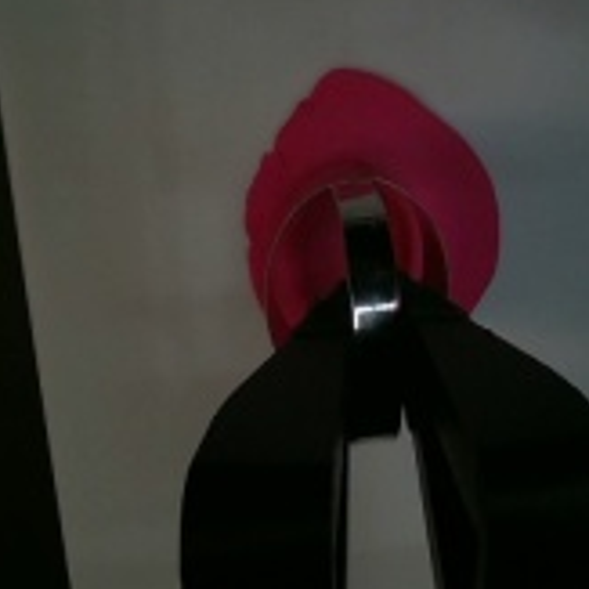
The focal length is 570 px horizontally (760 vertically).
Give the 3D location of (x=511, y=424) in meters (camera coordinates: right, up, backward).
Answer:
(0.031, -0.014, -0.078)

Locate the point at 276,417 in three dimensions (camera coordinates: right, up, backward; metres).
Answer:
(-0.003, -0.014, -0.086)

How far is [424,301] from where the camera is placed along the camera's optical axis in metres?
0.122

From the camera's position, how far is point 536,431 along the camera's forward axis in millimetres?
76

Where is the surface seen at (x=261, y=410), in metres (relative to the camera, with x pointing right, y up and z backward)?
(-0.005, -0.013, -0.088)

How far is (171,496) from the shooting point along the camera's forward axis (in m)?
0.232

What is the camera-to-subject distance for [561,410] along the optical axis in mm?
80

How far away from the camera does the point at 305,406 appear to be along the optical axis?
0.088 meters

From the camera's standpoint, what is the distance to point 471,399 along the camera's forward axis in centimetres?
8.6

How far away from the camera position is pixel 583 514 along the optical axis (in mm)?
69

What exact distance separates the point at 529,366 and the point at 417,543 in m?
0.159

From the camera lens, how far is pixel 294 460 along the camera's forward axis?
0.077 metres

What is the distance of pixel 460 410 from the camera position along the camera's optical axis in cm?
8.4
